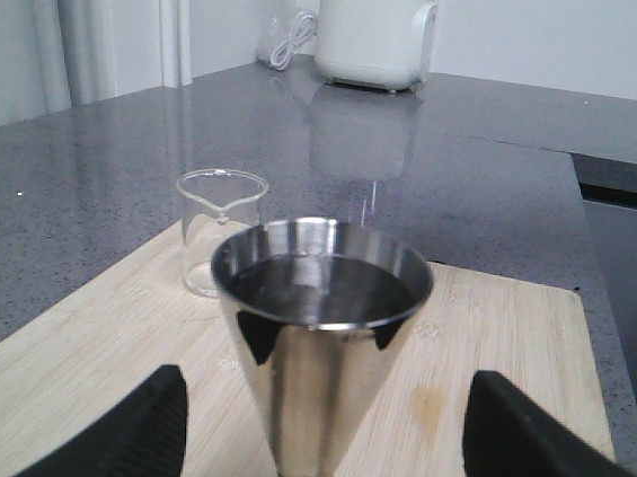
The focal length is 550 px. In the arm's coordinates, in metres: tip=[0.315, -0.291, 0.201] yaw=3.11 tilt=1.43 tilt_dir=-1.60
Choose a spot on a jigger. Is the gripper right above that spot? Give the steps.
Jigger: pixel (321, 296)
Going straight down, the gripper lands at: (329, 406)
Offset right in the image: about -0.003 m
Offset up in the image: about 0.027 m
Image right, in the arm's axes = (cos(yaw), sin(yaw)) = (cos(3.11), sin(3.11)) = (-1.000, 0.032)
Image up, in the arm's axes = (-sin(yaw), cos(yaw)) = (-0.032, -1.000)
Move = offset right * image right + offset up * image up = -0.003 * (-1.000, 0.032) + 0.027 * (-0.032, -1.000) = (0.002, -0.027) m
New position = tip + move = (0.315, -0.291) + (0.002, -0.027) = (0.317, -0.318) m
Length of the move = sqrt(0.002^2 + (-0.027)^2) = 0.027 m
Lined up (within 0.02 m)? 0.027 >= 0.02, so no
